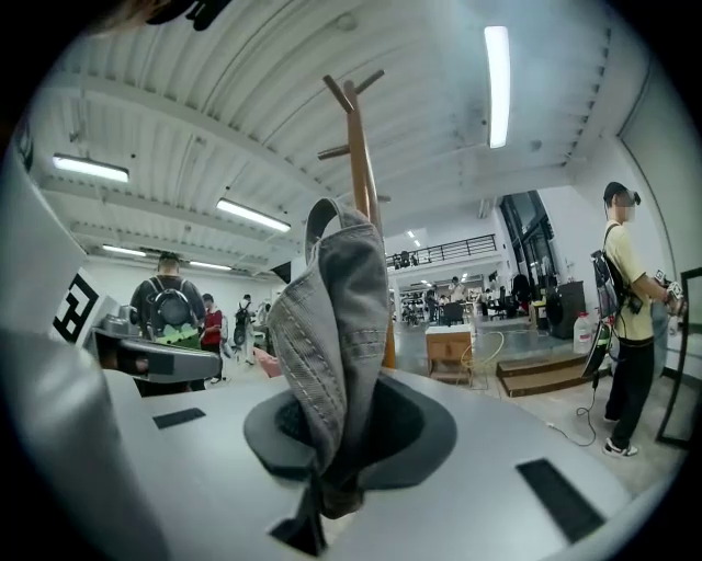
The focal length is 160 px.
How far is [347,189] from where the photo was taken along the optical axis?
2460mm

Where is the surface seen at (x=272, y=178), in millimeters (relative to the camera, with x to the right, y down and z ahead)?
(-1175, -1489, 2018)

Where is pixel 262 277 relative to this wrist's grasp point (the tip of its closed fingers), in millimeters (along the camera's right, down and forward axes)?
(-3367, -187, 5547)

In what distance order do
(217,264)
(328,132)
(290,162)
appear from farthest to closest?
1. (217,264)
2. (290,162)
3. (328,132)

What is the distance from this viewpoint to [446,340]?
205.6 centimetres

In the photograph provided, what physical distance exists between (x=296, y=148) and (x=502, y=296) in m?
7.481

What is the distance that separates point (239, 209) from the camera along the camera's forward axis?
1997 mm

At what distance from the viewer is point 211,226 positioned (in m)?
2.594

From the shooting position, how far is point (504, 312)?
5.210 metres

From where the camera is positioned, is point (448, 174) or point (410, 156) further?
point (448, 174)

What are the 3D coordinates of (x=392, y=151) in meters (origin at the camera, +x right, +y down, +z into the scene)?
(0.482, -1.659, 1.775)

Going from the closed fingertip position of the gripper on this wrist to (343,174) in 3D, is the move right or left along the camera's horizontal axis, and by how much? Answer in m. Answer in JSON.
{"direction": "left", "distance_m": 0.145}

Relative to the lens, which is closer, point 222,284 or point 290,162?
point 290,162

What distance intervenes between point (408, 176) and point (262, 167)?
2.092 m

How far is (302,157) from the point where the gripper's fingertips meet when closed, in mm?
2412

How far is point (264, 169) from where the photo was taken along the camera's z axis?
6.016 ft

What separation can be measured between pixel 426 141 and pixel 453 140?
365mm

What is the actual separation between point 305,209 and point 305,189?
0.832m

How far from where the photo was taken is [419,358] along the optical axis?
266.2 cm

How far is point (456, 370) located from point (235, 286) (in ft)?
20.831

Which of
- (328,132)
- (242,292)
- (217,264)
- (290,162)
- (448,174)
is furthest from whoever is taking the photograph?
(242,292)

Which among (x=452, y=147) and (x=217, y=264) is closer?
(x=452, y=147)

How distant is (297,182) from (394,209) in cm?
187.3

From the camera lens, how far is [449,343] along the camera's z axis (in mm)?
2032

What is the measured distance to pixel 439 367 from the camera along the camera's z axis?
223.7 centimetres

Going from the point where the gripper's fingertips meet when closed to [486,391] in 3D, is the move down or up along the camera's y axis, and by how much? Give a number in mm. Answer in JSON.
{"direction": "down", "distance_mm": 1371}

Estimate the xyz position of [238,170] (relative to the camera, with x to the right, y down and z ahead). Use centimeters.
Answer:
(-156.8, -150.8, 172.7)
